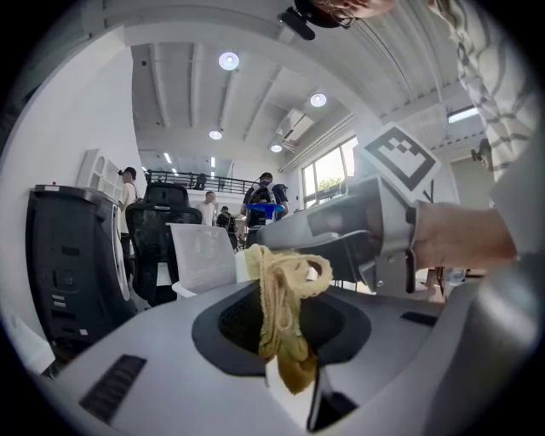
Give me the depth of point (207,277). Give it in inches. 27.7 inches
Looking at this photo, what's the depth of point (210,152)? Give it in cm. 537.4 centimeters
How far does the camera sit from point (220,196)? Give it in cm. 537.8 centimeters
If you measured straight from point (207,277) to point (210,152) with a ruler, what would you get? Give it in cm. 635.3 centimeters
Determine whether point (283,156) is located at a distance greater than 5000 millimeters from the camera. yes
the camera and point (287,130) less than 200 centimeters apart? no
